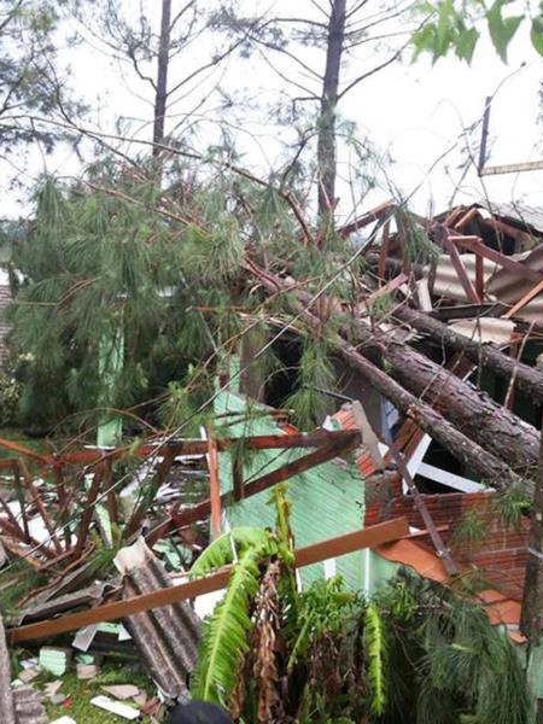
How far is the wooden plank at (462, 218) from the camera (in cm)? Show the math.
Edges: (452, 229), (477, 207)
Physical span ≈ 33.4 cm
Span in the image = √((477 − 452)² + (229 − 207)²) = 33 px
Focal length ≈ 730 px
Depth = focal length × physical span / span in the image = 730 × 33.4 / 33 = 738.8 cm
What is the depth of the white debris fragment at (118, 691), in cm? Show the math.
Edges: (103, 690), (140, 690)
Physical span ≈ 23.3 cm
Span in the image = 140 − 103 = 37 px
Depth = focal length × physical span / span in the image = 730 × 23.3 / 37 = 459.7 cm
